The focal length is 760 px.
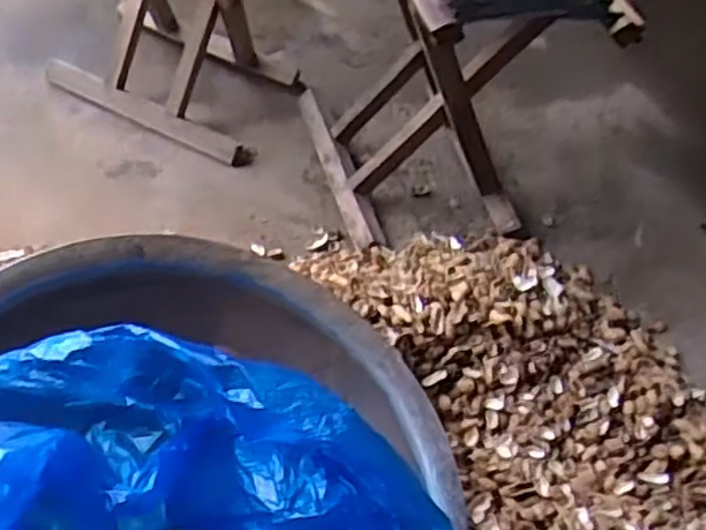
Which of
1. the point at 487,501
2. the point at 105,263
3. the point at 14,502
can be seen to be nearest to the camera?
the point at 14,502

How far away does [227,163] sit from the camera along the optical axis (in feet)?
3.55

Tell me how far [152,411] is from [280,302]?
0.604 feet

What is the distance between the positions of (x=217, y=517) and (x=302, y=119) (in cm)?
76.2

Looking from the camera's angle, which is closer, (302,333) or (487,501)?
(302,333)

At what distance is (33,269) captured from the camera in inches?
22.92

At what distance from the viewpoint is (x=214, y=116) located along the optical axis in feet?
3.74

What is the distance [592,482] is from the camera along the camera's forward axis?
0.83 m

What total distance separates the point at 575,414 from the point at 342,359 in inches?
13.75

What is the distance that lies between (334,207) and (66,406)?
25.08 inches

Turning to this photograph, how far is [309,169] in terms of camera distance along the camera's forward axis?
1.10 meters

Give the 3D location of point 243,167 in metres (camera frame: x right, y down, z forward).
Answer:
(-0.159, -0.132, 1.088)

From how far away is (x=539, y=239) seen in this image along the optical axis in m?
1.12

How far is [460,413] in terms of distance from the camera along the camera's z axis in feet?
2.77

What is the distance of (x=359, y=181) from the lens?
1057 mm

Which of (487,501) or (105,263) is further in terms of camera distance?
(487,501)

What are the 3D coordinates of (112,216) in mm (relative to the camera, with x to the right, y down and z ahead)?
(-317, -63, 979)

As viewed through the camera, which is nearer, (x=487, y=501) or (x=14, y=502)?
(x=14, y=502)

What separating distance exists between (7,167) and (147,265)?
0.48 meters

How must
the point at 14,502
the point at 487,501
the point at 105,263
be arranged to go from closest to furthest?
the point at 14,502
the point at 105,263
the point at 487,501

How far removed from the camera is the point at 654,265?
43.75 inches

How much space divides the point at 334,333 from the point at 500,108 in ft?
2.15

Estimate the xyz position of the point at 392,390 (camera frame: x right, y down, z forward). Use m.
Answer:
(0.029, 0.103, 0.622)
